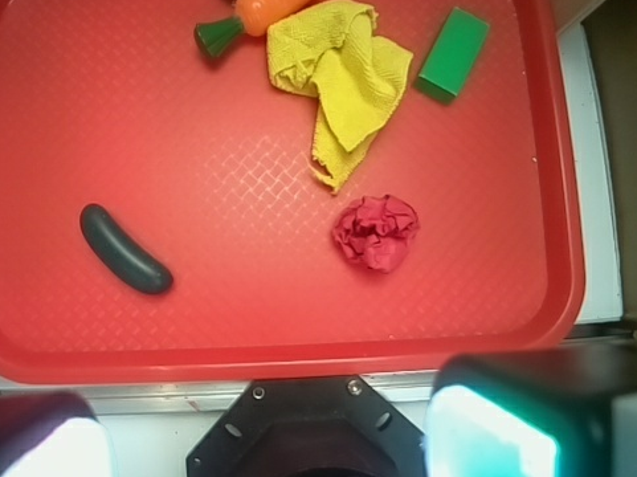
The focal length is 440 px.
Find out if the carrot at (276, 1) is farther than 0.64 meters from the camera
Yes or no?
No
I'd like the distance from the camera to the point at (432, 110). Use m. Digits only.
0.31
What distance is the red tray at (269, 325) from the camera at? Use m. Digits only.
0.28
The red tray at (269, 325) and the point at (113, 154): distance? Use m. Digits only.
0.15
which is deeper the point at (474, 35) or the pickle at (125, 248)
point at (474, 35)
